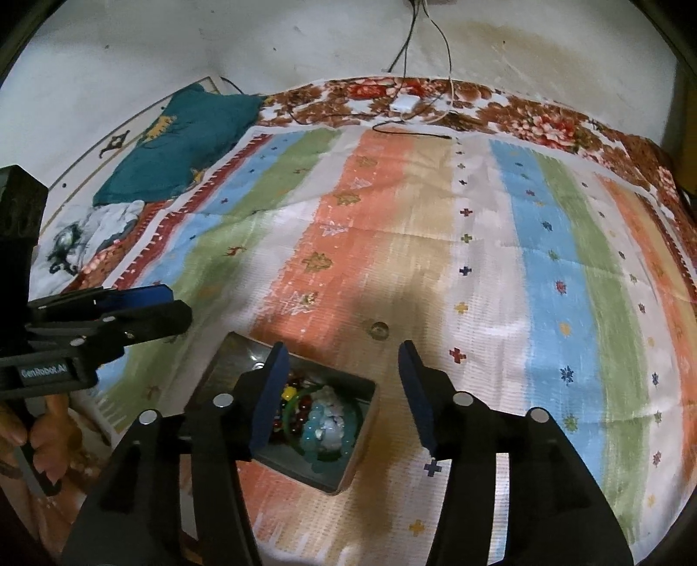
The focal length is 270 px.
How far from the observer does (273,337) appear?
0.288 metres

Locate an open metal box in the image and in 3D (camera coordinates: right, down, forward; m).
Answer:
(237, 361), at (-0.106, 0.073, 0.236)

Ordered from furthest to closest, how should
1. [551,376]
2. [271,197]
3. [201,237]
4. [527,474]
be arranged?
[271,197] → [201,237] → [551,376] → [527,474]

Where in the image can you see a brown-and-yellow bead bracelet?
[288,394]

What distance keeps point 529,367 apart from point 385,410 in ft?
0.518

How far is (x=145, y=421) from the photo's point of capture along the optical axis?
57 mm

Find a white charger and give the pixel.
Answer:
(402, 105)

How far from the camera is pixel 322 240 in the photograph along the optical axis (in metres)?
0.377

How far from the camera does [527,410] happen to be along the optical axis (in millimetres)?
196

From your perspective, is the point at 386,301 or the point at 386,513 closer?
the point at 386,513

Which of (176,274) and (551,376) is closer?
(551,376)

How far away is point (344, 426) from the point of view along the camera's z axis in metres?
0.217

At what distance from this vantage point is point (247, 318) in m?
0.306

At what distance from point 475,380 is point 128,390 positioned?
0.422m

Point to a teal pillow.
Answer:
(187,139)

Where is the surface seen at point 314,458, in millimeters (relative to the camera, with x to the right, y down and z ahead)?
(-28, 150, 196)

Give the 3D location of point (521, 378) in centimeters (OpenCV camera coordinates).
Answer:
(17.6, 9.5, 21.9)

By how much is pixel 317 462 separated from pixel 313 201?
0.370 metres

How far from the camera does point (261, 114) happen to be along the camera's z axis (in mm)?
794

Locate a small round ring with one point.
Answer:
(377,330)

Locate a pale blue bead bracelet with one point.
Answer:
(327, 427)

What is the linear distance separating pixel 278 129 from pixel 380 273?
2.157 ft

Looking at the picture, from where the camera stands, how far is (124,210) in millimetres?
525
